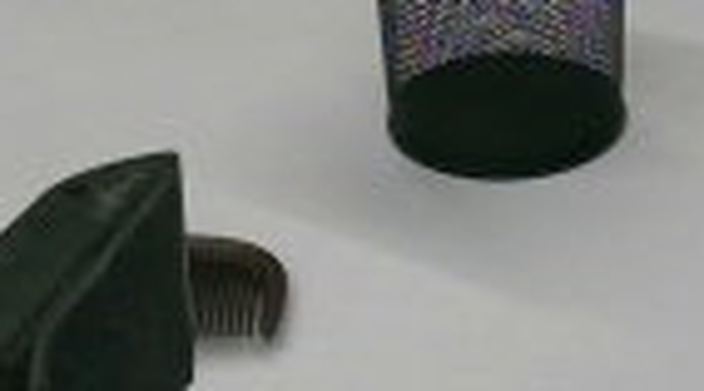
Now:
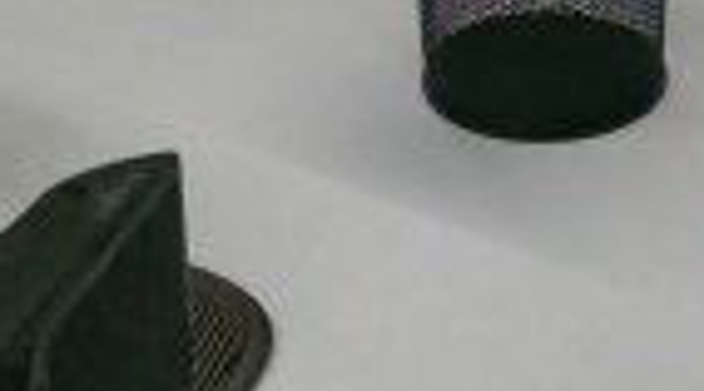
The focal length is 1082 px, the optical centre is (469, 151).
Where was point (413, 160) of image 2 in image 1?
[380, 200]
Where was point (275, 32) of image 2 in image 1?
[242, 74]
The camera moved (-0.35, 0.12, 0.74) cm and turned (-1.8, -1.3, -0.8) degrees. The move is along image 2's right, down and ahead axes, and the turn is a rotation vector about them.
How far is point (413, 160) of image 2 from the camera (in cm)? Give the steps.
Same point in image 1: (380, 200)
Lens distortion: small
With the camera's turn undone = (380, 200) rotated by (1.8, 1.3, 0.8) degrees = (404, 165)
Disparity in x = 404 - 413 = -9 px, too small to triangulate
Estimated depth ≈ 33.6 cm
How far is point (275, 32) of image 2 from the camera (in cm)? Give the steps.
Same point in image 1: (242, 74)
Lens distortion: small
With the camera's turn undone = (242, 74) rotated by (1.8, 1.3, 0.8) degrees = (268, 37)
Disparity in x = 268 - 275 = -7 px, too small to triangulate
Estimated depth ≈ 41.8 cm
